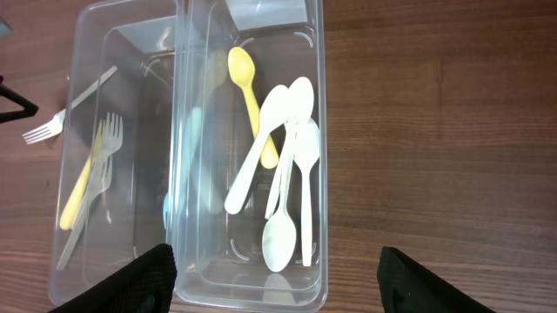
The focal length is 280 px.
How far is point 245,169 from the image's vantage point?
0.334 meters

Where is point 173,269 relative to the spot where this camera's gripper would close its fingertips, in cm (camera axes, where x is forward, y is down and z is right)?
(0.1, 0.4, -3.4)

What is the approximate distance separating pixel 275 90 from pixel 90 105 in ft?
0.752

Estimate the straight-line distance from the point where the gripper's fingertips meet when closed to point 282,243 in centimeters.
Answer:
21.5

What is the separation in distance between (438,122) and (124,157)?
15.57 inches

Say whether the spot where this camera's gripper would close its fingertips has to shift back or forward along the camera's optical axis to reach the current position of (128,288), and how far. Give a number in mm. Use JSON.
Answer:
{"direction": "back", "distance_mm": 28}

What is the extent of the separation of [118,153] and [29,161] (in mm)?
160

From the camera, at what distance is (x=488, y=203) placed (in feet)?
0.922

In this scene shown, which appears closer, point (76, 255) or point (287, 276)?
point (287, 276)

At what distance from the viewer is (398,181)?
30.4 centimetres

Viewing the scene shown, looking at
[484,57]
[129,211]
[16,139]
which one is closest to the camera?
[484,57]

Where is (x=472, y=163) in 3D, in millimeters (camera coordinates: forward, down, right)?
(290, 8, 204)

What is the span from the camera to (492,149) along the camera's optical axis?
0.288m

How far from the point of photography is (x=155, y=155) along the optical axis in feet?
1.234

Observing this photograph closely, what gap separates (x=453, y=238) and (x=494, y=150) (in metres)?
0.100

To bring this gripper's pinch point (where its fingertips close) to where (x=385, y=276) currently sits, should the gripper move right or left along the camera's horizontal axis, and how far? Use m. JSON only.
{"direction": "right", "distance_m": 0.035}

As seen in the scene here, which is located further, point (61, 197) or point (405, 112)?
point (61, 197)

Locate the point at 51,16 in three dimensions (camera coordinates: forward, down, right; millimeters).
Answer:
(466, -232, -373)

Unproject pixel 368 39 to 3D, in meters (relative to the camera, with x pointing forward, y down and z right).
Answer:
(0.338, -0.140, 0.111)

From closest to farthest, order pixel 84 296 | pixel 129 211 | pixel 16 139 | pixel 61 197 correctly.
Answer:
pixel 84 296, pixel 129 211, pixel 61 197, pixel 16 139

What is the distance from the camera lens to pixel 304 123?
1.060 ft

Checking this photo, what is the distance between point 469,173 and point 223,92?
29.8 centimetres

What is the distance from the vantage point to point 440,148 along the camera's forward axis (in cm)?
30.0

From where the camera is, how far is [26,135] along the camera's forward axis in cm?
43.4

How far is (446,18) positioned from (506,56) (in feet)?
0.251

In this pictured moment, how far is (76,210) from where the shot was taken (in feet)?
1.259
